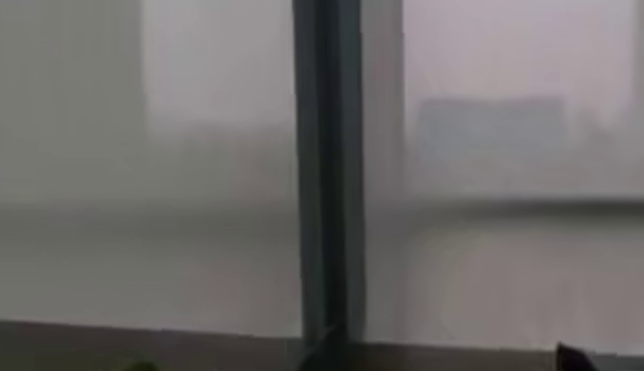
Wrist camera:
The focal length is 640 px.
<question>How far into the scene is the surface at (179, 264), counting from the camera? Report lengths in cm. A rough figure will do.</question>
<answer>70 cm</answer>
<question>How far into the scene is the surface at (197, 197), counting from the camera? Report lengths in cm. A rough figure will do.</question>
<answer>69 cm</answer>
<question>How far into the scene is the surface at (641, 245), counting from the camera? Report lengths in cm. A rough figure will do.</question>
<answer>56 cm</answer>
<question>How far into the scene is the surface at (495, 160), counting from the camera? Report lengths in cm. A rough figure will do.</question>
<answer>59 cm</answer>
